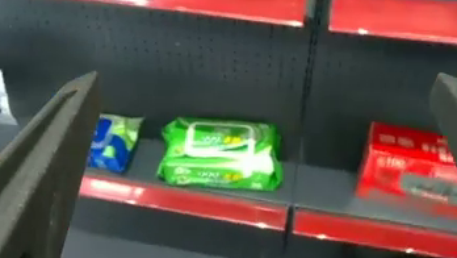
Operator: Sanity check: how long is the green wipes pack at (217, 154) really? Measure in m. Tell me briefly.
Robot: Roughly 0.184 m.
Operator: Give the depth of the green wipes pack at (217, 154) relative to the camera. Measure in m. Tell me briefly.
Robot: I'd estimate 0.706 m.
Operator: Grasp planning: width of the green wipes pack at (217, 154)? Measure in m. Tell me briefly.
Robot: 0.113 m wide.
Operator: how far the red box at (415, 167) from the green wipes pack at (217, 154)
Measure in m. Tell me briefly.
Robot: About 0.307 m, straight-line.
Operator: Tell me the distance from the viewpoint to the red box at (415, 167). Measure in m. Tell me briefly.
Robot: Close to 0.664 m.
